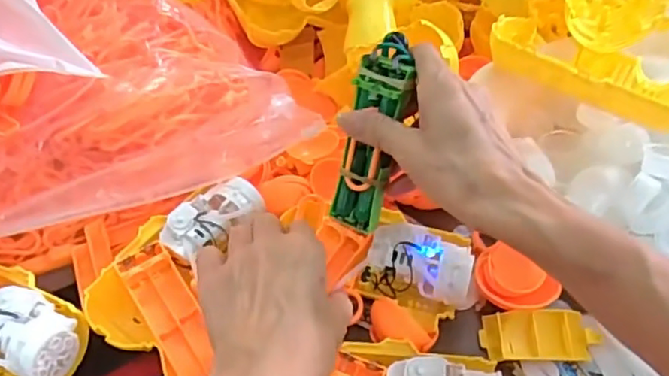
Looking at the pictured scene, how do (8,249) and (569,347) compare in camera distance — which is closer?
(569,347)

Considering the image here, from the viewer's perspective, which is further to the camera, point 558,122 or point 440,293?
point 558,122

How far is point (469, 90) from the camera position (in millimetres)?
319

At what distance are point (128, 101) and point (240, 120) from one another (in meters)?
0.082

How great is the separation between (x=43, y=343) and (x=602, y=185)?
1.153 feet

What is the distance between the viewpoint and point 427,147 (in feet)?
1.025

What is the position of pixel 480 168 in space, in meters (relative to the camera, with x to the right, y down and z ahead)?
(0.071, -0.009, 0.287)

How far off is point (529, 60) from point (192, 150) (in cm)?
24.7

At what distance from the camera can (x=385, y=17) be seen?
48.1cm

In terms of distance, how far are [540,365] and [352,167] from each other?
0.172 metres

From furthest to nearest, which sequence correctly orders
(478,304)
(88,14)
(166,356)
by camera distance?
1. (88,14)
2. (478,304)
3. (166,356)

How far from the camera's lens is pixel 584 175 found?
0.389 m

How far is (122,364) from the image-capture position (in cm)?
38.1

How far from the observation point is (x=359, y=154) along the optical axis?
374 millimetres

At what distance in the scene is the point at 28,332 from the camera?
0.346 m

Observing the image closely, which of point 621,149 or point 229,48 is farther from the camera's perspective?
point 229,48

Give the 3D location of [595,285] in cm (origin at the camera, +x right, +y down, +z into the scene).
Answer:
(11.2, 4.2, 25.6)

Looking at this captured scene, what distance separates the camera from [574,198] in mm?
385

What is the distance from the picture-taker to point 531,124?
17.86 inches

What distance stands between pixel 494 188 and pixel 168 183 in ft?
0.838

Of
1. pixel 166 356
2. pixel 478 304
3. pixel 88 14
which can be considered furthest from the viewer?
pixel 88 14

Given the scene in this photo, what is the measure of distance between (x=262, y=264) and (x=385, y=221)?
12.8 centimetres

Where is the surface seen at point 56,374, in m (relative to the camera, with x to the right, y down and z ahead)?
(-0.165, 0.110, 0.352)
